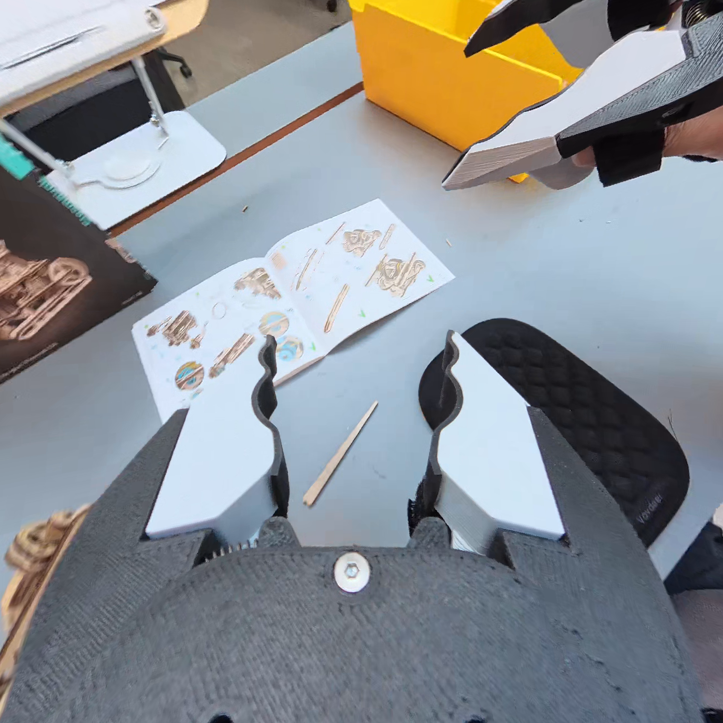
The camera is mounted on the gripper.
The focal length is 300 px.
**Question:** Camera-to-partly built wooden model at (35, 543) range?
**Answer:** about 5.8 inches

**Question:** The open instruction booklet at (297, 297) — depth?
**Answer:** about 11.9 inches

**Question:** Between the yellow bin at (426, 74) and the point at (126, 475), which is further from where the shot was taken?
**Answer:** the yellow bin at (426, 74)

**Question:** Depth estimate for the thin wooden strip at (341, 453), please.
**Answer:** about 9.7 inches

**Question:** distance camera the dark product box at (58, 285)
**Answer:** about 10.6 inches

**Question:** does the point at (287, 369) exceed 20 inches in distance from the camera
Answer yes or no.
**Answer:** no

**Question:** hey which is further back, the black padded mat at (579, 422) or the point at (64, 39)
**Answer:** the point at (64, 39)

**Question:** For the log: distance between the thin wooden strip at (341, 453) and the yellow bin at (426, 74)?
**Answer:** about 16.3 inches

